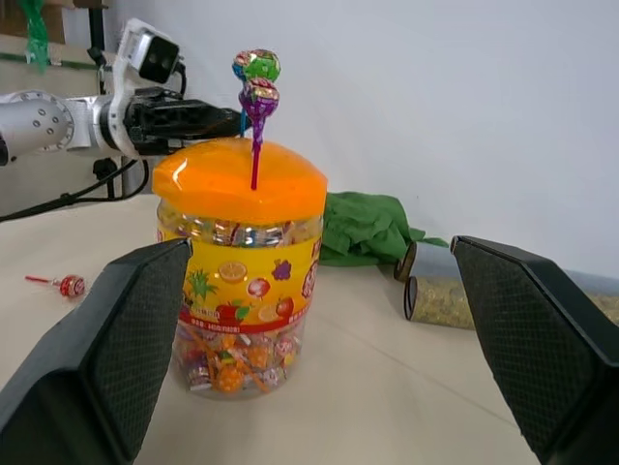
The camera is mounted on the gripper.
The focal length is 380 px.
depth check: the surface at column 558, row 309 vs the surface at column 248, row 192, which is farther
surface at column 248, row 192
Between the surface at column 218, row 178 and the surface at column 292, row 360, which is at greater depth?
surface at column 292, row 360
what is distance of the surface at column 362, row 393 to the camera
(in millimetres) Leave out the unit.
374
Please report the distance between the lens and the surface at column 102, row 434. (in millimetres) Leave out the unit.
61
